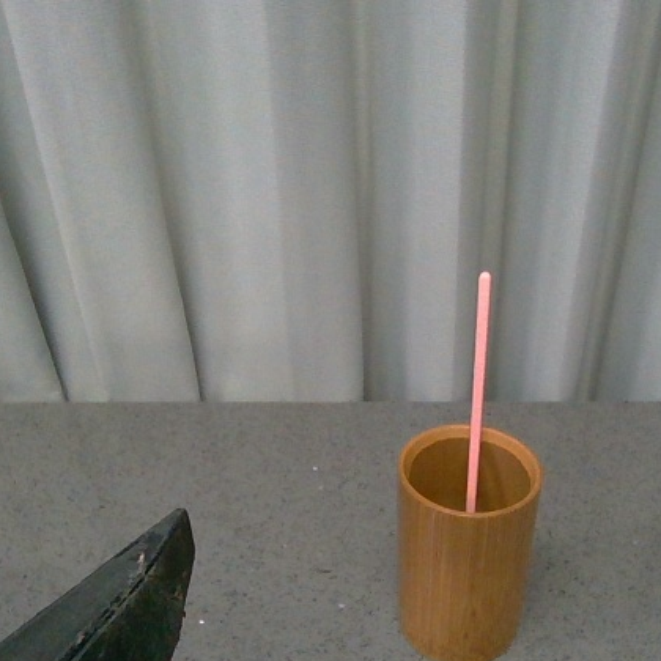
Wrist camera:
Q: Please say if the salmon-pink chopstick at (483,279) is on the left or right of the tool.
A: From what I can see, right.
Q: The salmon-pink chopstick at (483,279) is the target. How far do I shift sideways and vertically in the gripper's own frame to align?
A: Move the gripper 4.9 centimeters right and 6.4 centimeters down.
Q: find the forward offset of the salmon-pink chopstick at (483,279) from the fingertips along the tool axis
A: 28.3 centimeters along the approach axis.
